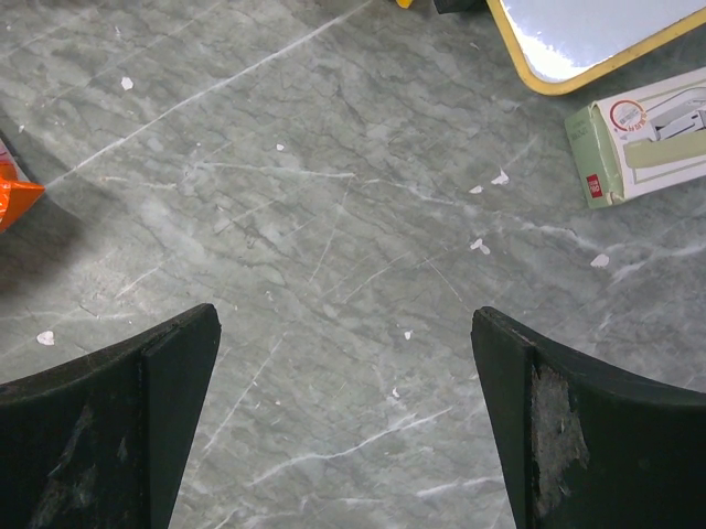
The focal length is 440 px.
<question>How far should you strafe to line up with the small box @ x=638, y=140 in millimetres? No need to be exact.</question>
<answer>right by 142mm</answer>
<question>How far is the red packet @ x=18, y=193 from my fingertips in millimetres? No need to be exact.</question>
<answer>187mm</answer>
<question>Estimate the camera's range to the small box @ x=638, y=140. Report lengths in millimetres. No need to be exact.</question>
<answer>216mm</answer>
